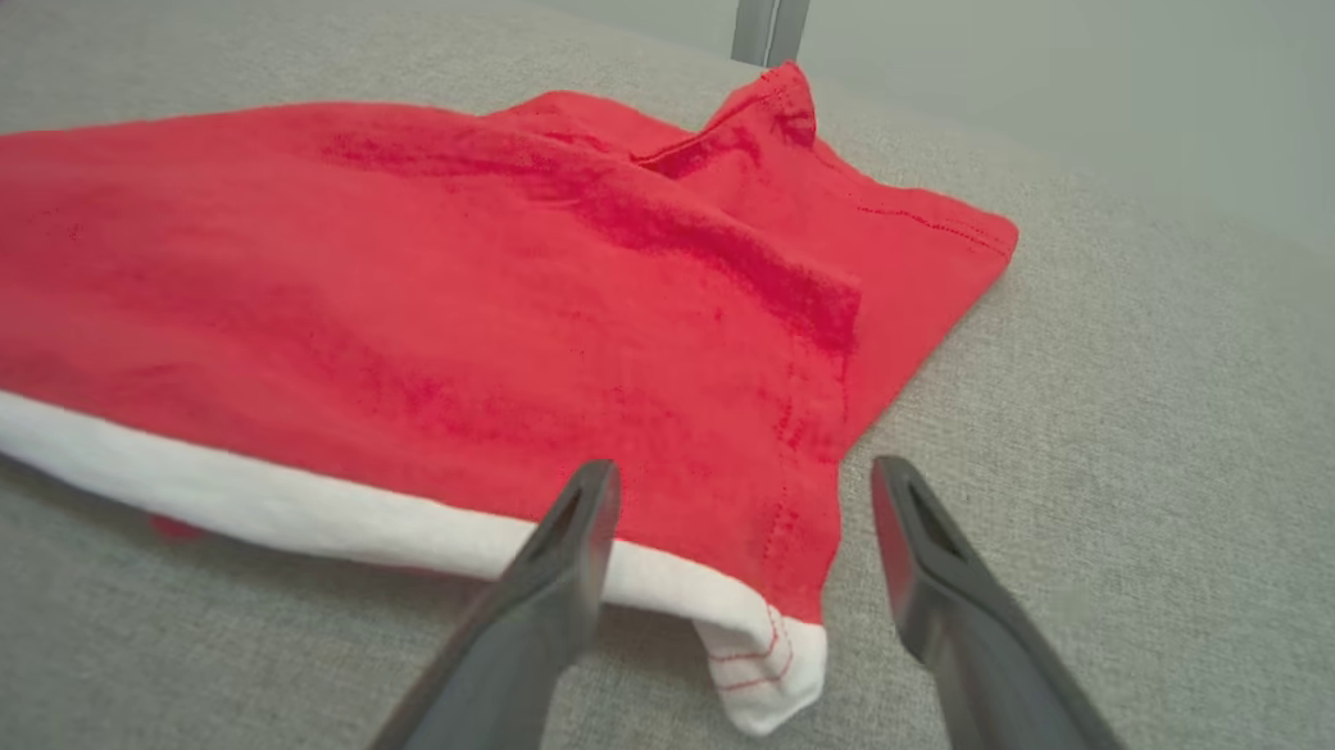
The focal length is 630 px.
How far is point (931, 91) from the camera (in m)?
0.684
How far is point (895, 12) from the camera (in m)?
0.642
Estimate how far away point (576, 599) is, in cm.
8.2
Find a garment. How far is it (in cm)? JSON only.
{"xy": [413, 289], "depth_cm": 17.3}
